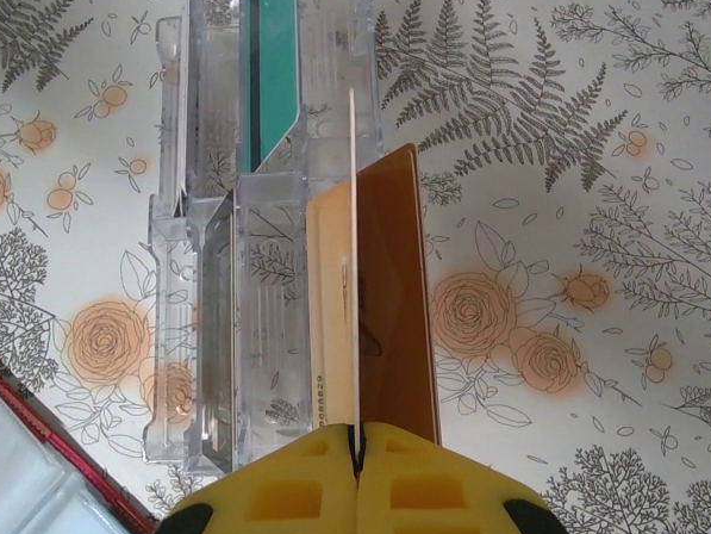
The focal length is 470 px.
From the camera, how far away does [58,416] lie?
0.694 feet

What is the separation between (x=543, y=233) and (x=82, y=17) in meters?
0.271

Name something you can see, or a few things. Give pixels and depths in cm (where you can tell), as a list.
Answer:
- teal card [273, 69]: 15.8 cm
- thin credit card [353, 224]
- clear rack [204, 343]
- tan card [397, 308]: 11.4 cm

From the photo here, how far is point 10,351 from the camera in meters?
0.218

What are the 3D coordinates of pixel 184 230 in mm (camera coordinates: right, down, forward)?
(-84, -18, 227)

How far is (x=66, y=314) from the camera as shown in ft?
0.724

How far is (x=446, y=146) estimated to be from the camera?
235 millimetres

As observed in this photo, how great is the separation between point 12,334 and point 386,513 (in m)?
0.232

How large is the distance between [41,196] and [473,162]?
219 millimetres

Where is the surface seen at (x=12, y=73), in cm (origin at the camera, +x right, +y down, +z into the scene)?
(-18.4, -10.4, 24.6)

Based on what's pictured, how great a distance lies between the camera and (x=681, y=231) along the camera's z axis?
226mm

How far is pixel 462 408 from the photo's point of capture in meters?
0.211

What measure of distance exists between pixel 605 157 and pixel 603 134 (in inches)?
0.51

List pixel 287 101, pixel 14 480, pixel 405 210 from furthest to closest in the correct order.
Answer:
pixel 14 480, pixel 287 101, pixel 405 210

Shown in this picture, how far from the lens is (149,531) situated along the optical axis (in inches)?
7.85

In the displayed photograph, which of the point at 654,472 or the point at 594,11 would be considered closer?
the point at 654,472

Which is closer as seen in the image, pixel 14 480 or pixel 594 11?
pixel 14 480

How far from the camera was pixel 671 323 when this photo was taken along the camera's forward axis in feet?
0.713
